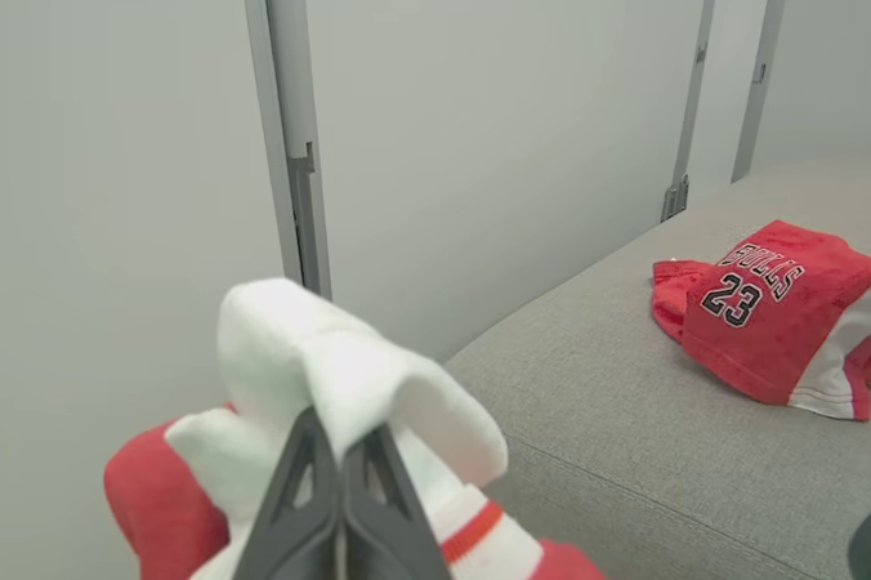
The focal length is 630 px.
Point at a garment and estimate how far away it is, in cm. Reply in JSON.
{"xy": [811, 320], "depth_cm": 40.7}
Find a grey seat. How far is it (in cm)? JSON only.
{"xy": [708, 487], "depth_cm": 40.8}
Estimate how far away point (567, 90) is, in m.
1.018
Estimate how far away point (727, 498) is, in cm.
39.9
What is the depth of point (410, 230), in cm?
88.2
